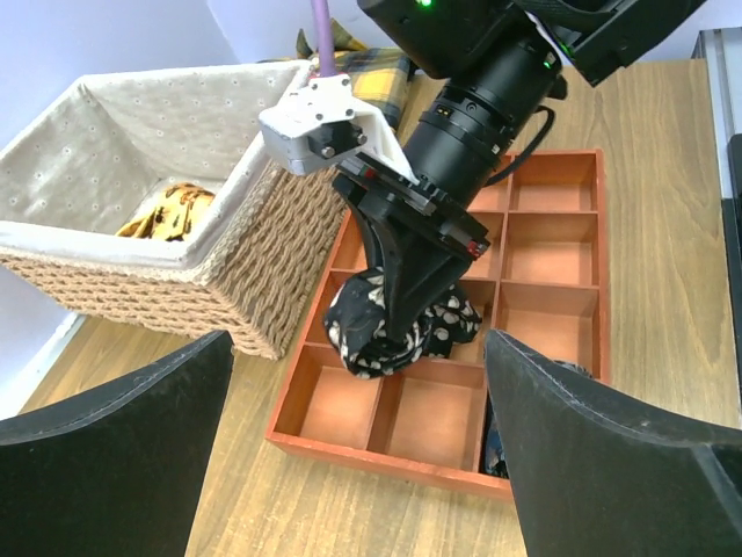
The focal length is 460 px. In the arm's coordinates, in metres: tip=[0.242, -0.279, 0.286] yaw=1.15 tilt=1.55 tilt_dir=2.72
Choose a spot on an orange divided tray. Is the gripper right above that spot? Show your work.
Orange divided tray: at (410, 424)
Spot straight below the gripper: (456, 513)
Gap right in the picture ~ -0.031 m
Gap up in the picture ~ 0.074 m
Picture right, in the arm's axes = (cos(yaw), sin(yaw)) = (cos(1.15), sin(1.15)) = (0.408, 0.913)
Picture up, in the arm's axes = (-sin(yaw), cos(yaw)) = (-0.913, 0.408)
Move = gap right * picture right + gap up * picture up = -0.031 * (0.408, 0.913) + 0.074 * (-0.913, 0.408) = (-0.080, 0.002) m
New position = tip + move = (0.242, -0.279) + (-0.080, 0.002) = (0.162, -0.277) m
Length of the move = sqrt((-0.080)**2 + 0.002**2) = 0.080 m
Lined up (within 0.02 m)? 0.080 >= 0.02, so no
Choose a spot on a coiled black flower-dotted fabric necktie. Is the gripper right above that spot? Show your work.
Coiled black flower-dotted fabric necktie: at (354, 318)
Spot straight below the gripper: (456, 513)
Gap right in the picture ~ -0.037 m
Gap up in the picture ~ 0.091 m
Picture right, in the arm's axes = (cos(yaw), sin(yaw)) = (cos(1.15), sin(1.15)) = (0.408, 0.913)
Picture up, in the arm's axes = (-sin(yaw), cos(yaw)) = (-0.913, 0.408)
Move = gap right * picture right + gap up * picture up = -0.037 * (0.408, 0.913) + 0.091 * (-0.913, 0.408) = (-0.098, 0.003) m
New position = tip + move = (0.242, -0.279) + (-0.098, 0.003) = (0.144, -0.276) m
Length of the move = sqrt((-0.098)**2 + 0.003**2) = 0.098 m
Lined up (within 0.02 m)? 0.098 >= 0.02, so no
